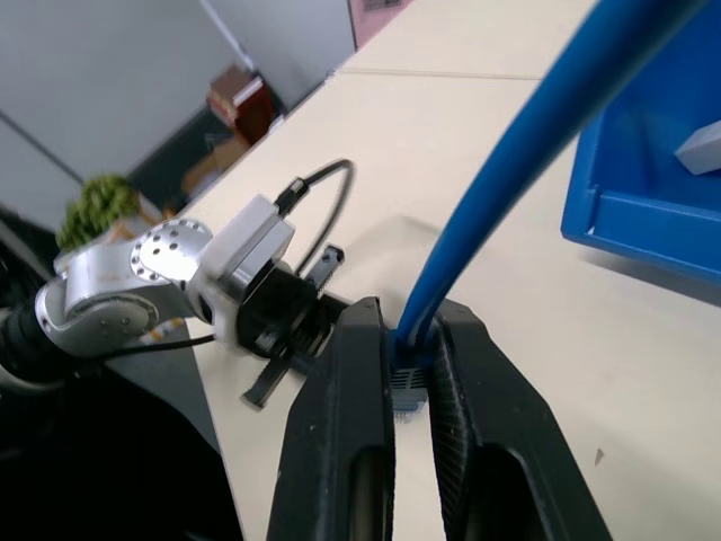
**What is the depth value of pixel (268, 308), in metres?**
0.245 m

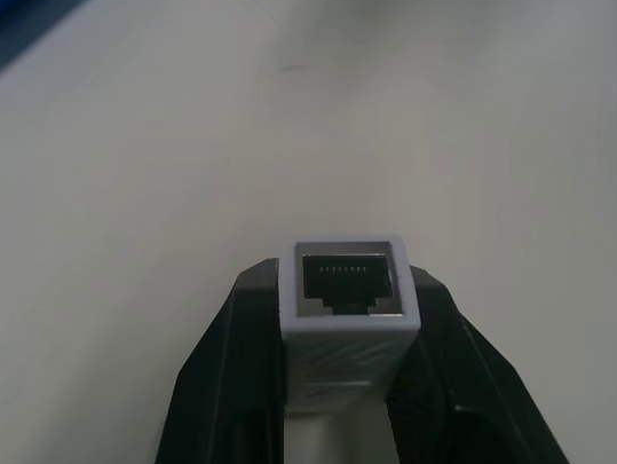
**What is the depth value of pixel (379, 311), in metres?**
0.068 m

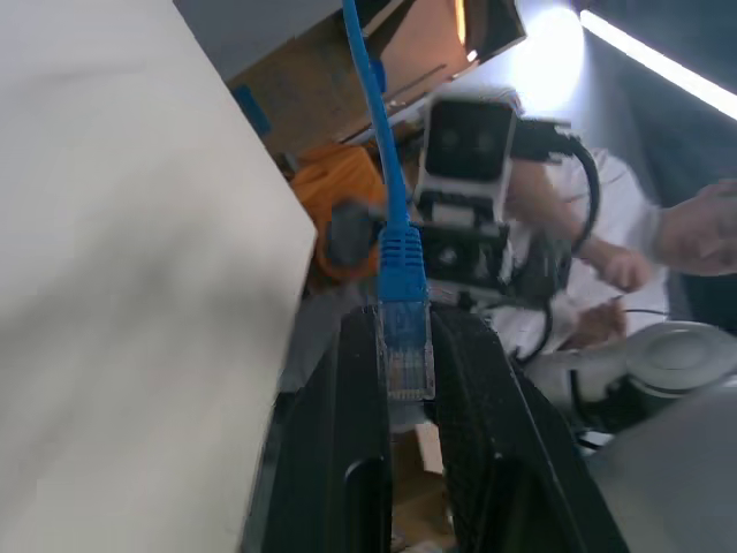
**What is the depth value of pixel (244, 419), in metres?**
0.289 m

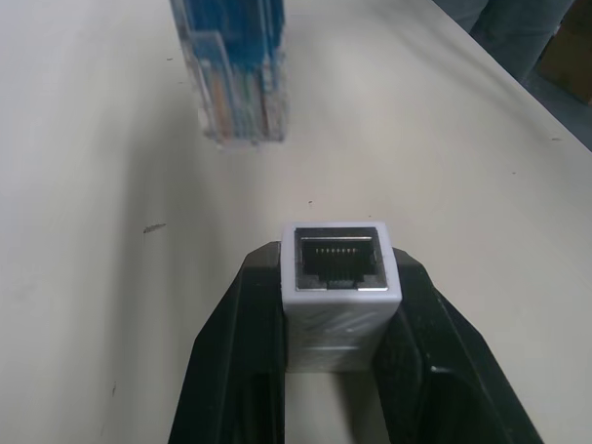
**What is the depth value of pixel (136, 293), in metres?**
0.103 m

